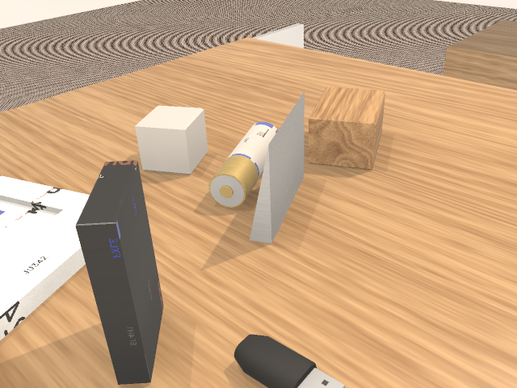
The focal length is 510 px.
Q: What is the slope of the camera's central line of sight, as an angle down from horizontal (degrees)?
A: 31
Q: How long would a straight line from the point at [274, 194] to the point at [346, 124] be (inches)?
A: 3
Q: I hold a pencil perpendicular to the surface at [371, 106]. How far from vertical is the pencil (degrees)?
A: 0
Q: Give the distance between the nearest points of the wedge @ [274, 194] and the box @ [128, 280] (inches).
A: 2
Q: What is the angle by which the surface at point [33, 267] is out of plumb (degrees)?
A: 90
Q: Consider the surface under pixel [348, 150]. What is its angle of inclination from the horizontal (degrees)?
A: 90
